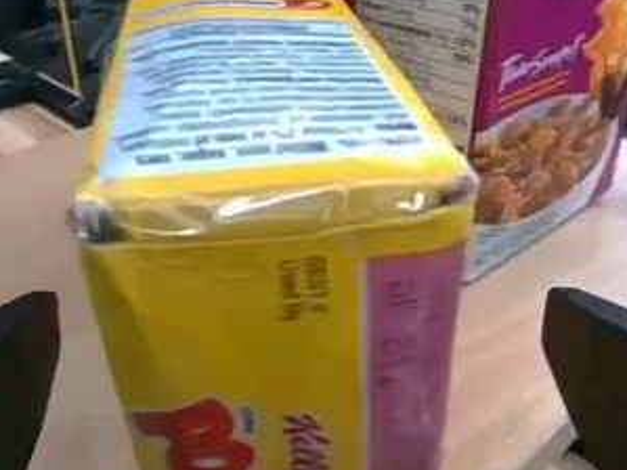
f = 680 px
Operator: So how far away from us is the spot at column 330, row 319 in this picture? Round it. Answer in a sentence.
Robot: From the lens, the spot at column 330, row 319 is about 7 centimeters away.
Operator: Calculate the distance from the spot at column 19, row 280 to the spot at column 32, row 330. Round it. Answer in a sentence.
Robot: Going straight from the spot at column 19, row 280 to the spot at column 32, row 330 covers 9 centimeters.
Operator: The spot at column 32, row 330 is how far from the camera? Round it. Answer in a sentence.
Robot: From where the picture was taken, the spot at column 32, row 330 is about 9 centimeters away.
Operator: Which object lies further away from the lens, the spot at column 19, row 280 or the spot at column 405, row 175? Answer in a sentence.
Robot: Of the two, the spot at column 19, row 280 and the spot at column 405, row 175, the farther is the spot at column 19, row 280.
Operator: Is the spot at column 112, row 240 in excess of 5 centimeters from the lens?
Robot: yep
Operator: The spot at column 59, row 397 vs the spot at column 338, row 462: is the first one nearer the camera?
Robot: nope
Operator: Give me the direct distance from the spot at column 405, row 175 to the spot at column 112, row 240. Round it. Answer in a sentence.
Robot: The spot at column 405, row 175 and the spot at column 112, row 240 are 3 centimeters apart.
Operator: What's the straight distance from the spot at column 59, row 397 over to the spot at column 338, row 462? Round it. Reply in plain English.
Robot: Straight-line distance, the spot at column 59, row 397 to the spot at column 338, row 462: 7 centimeters.
